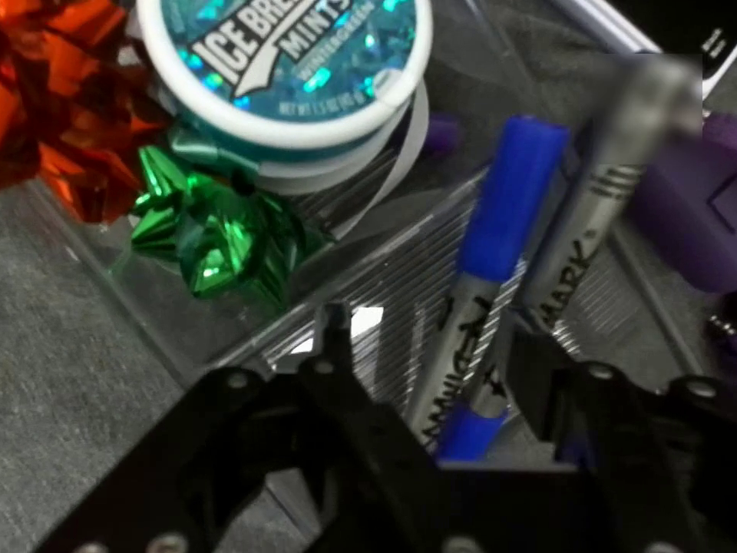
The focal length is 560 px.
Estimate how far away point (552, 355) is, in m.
0.136
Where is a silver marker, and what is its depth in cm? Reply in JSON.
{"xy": [570, 266], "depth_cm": 16.3}
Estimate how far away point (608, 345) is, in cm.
23.6
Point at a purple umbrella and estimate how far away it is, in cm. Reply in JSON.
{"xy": [705, 231], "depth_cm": 19.4}
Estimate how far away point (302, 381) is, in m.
0.120
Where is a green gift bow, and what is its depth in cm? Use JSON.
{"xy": [228, 231], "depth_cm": 15.7}
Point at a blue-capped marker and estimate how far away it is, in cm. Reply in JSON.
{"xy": [482, 280], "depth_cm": 16.1}
